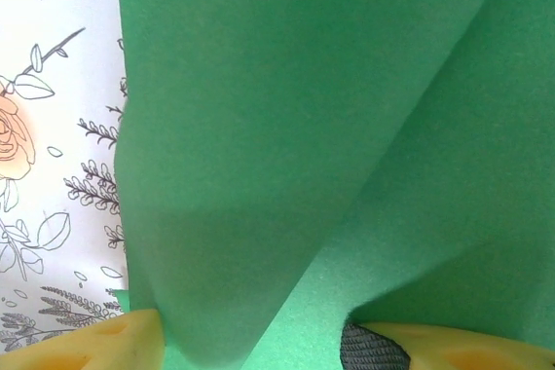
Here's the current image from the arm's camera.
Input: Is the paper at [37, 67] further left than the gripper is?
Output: Yes.
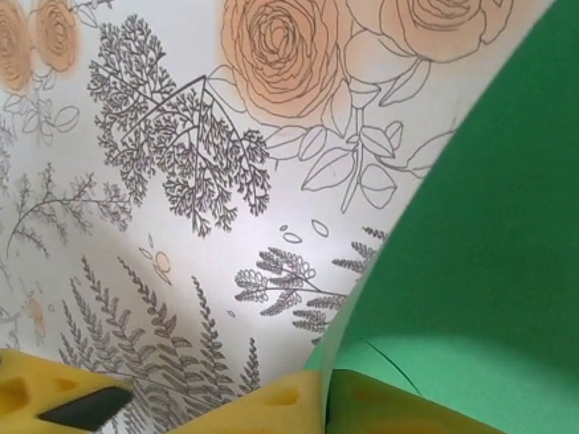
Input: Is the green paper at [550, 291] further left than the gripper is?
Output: No.
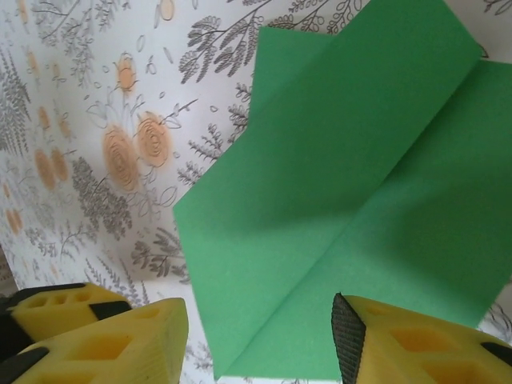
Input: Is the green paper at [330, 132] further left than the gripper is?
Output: No.
